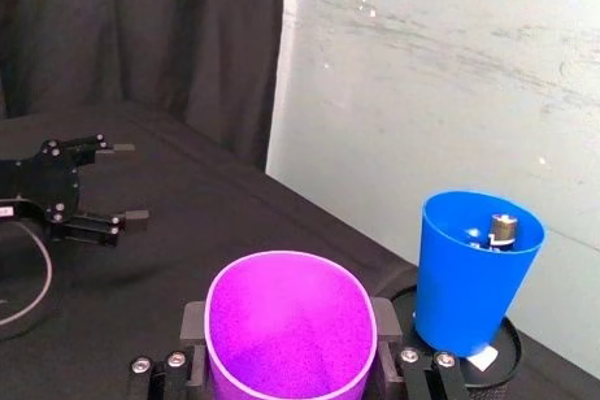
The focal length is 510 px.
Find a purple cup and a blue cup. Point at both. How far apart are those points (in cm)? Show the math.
Purple cup: at (290, 316), depth ≈ 16.8 cm
Blue cup: at (468, 283), depth ≈ 26.5 cm
Offset across the image ≈ 10.1 cm
Depth offset = 26.5 − 16.8 = 9.7 cm
Total distance = √(offset across the image² + depth offset²) = √(10.1² + 9.7²) = 14.0 cm
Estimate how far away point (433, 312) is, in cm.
29.0
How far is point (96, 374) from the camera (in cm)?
38.4
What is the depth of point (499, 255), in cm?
25.0
